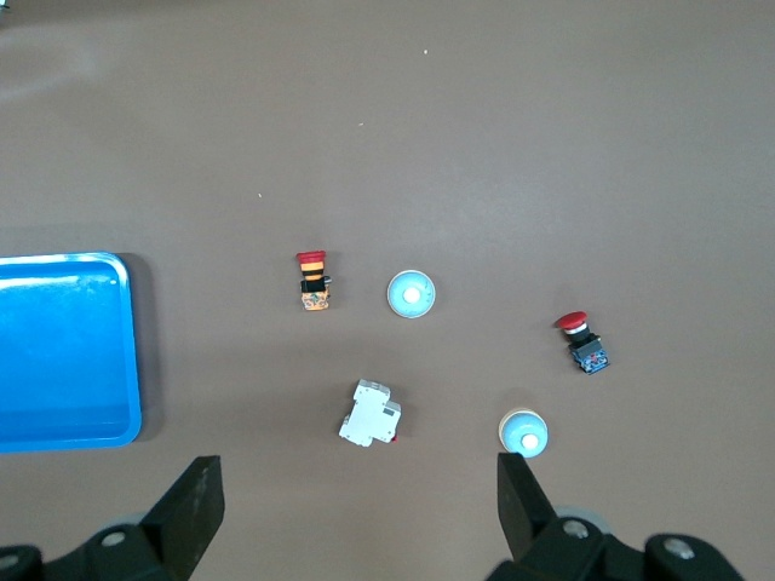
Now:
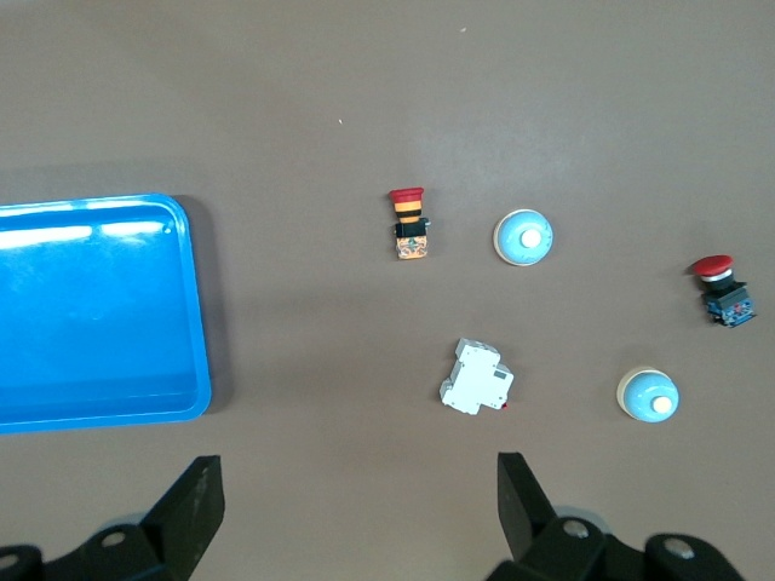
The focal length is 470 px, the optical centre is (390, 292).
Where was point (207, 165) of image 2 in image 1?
[149, 228]
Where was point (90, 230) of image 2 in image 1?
[48, 280]
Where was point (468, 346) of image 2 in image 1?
[360, 386]
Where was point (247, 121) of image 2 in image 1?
[183, 194]
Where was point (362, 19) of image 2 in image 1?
[279, 115]
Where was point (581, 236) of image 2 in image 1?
[462, 293]
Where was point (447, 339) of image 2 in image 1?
[347, 380]
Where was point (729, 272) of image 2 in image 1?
[584, 326]
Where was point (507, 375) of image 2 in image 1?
[395, 412]
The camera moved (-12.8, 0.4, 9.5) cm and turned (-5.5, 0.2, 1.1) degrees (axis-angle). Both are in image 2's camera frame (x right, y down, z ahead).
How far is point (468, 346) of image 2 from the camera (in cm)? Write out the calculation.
Match in image 1: (360, 386)
Lens distortion: small
Corrected for the turn = (360, 386) rotated by (5.5, -0.2, -1.1) degrees = (360, 340)
Disparity in x = 360 - 468 = -108 px
Pixels from centre = 360 - 390 = -30 px
Depth = (focal length × move right - pixels from centre × move ahead) / disparity = (470 × (-12.8) - (-30) × 9.5) / (-108) = (-6016 - (-285)) / (-108) = -5731 / (-108) = 53.1 cm
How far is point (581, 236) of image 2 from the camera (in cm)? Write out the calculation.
Match in image 1: (462, 293)
Lens distortion: small
Corrected for the turn = (462, 293) rotated by (5.5, -0.2, -1.1) degrees = (460, 246)
Disparity in x = 460 - 581 = -121 px
Pixels from centre = 460 - 390 = 70 px
Depth = (focal length × move right - pixels from centre × move ahead) / disparity = (470 × (-12.8) - 70 × 9.5) / (-121) = (-6016 - 665) / (-121) = -6681 / (-121) = 55.2 cm
